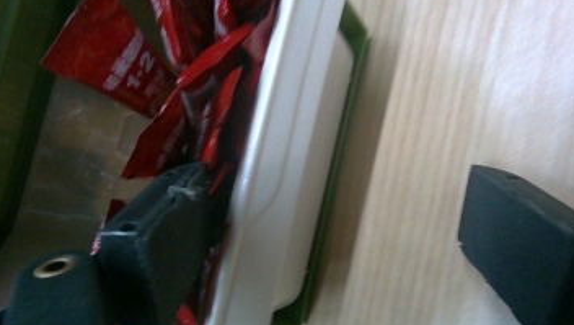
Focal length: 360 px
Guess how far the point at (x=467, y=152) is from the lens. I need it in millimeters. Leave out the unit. 112
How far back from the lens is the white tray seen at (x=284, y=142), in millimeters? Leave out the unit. 106
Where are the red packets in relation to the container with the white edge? The red packets are inside the container.
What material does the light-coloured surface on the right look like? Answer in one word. Wood
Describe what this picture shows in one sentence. A close-up view shows dark gripper fingers on either side of the white wall of a container holding red packets, on a light wood-grain surface.
